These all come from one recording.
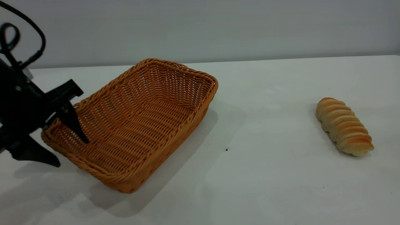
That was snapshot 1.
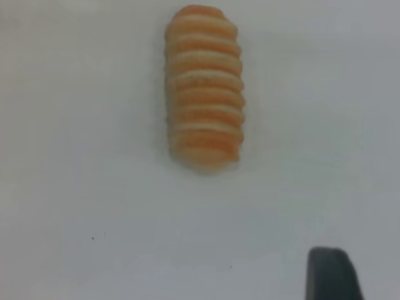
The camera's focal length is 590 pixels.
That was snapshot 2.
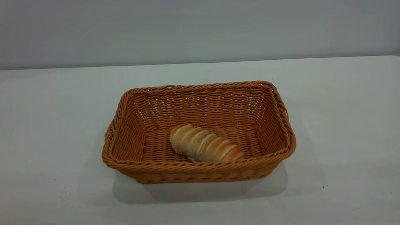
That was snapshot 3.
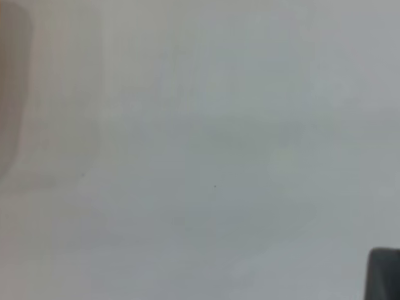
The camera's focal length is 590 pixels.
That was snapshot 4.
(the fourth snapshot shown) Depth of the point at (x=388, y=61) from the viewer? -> Close to 0.543 m.
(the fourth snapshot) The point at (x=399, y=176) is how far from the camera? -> 0.482 m from the camera.
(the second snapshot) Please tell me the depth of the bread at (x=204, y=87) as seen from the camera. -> I'd estimate 0.461 m.
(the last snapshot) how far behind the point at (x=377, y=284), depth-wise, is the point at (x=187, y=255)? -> 0.331 m more distance.
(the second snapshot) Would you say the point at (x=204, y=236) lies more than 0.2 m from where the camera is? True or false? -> True.
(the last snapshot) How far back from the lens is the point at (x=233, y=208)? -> The camera is 0.463 m from the point at (x=233, y=208).
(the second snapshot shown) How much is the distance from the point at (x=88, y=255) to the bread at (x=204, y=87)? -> Looks like 0.154 m.
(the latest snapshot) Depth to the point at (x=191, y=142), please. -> Approximately 0.493 m.
